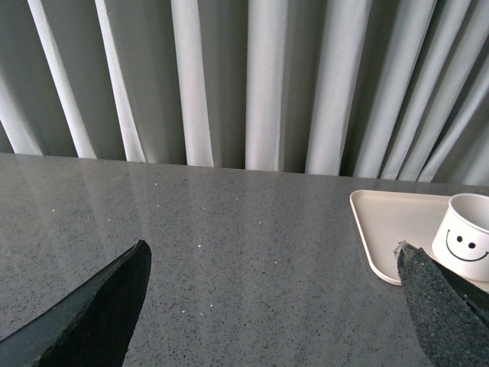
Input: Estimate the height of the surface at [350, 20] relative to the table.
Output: 29.6 cm
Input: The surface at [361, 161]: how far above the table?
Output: 3.2 cm
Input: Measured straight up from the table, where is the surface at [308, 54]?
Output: 23.6 cm
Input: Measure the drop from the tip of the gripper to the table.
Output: 24.5 cm
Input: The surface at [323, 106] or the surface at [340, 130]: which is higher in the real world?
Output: the surface at [323, 106]
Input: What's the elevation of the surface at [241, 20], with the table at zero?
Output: 28.9 cm
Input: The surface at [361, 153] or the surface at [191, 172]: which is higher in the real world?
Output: the surface at [361, 153]
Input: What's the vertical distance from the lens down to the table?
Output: 31.6 cm
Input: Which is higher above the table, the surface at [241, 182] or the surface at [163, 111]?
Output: the surface at [163, 111]
